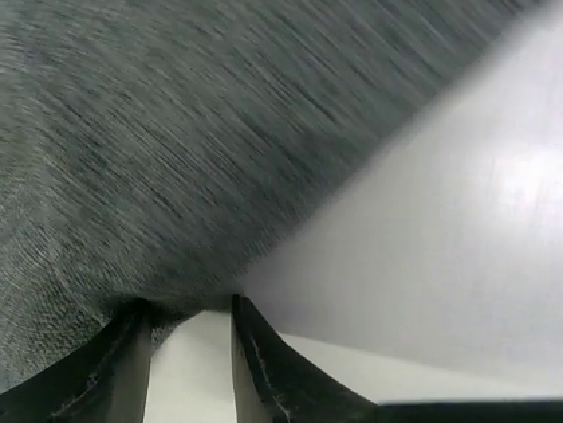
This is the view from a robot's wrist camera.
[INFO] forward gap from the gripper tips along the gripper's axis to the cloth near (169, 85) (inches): 0.7
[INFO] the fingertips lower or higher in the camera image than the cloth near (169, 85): lower
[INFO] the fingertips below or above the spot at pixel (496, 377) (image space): above
